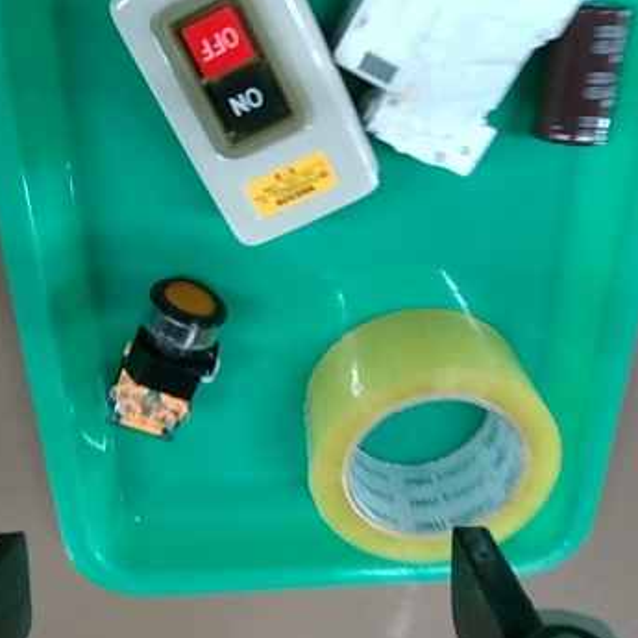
Would it be false to say the push button @ <248, 98> is to the left of the tape @ <404, 361> from the camera's view? -> No.
Of the push button @ <248, 98> and the tape @ <404, 361>, how many sit further left in the photo than the tape @ <404, 361>: none or one? -> One.
To move the green tray @ <539, 245> farther from the middle of the picture, which way would it have to go, right or left? -> Right.
Would the green tray @ <539, 245> appear on the left or right if this photo were shown mirrored? -> Left.
Trimming the picture strip by strip from its bottom, does the push button @ <248, 98> survive longer than the tape @ <404, 361>? -> Yes.
